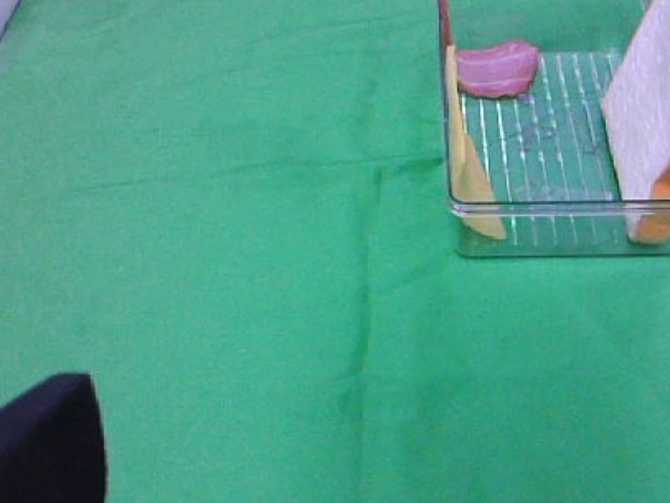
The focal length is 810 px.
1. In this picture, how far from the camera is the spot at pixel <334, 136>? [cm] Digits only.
50.5
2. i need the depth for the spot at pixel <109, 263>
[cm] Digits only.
45.9
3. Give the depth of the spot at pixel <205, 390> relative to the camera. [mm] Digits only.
406
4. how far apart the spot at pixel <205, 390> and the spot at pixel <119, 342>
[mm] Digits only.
55
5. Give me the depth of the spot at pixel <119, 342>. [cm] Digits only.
42.7
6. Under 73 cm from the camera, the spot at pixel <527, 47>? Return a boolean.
True
